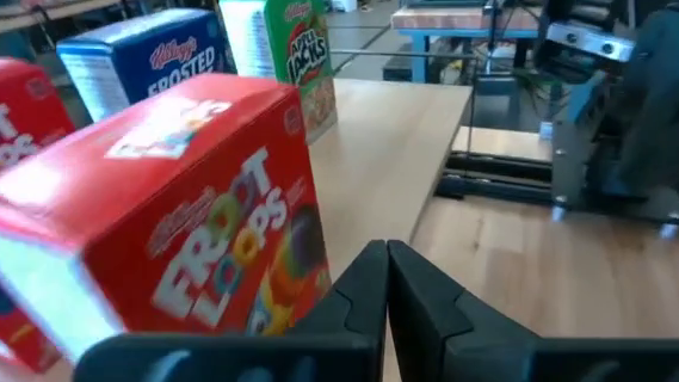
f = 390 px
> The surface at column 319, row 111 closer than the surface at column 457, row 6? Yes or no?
yes
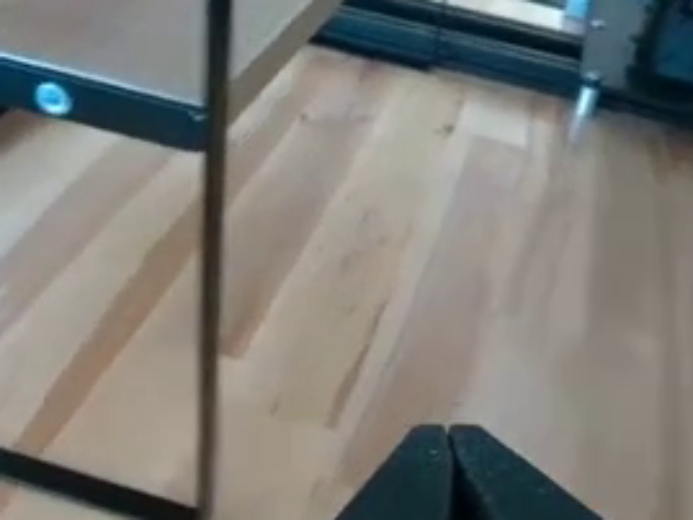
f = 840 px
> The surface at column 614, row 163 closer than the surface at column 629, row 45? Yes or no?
yes
